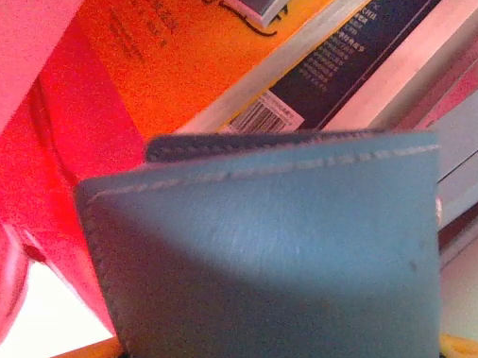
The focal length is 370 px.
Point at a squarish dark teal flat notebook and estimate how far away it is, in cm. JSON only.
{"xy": [269, 266], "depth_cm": 5.7}
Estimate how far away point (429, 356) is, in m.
0.070
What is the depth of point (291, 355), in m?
0.060
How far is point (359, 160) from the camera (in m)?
0.056
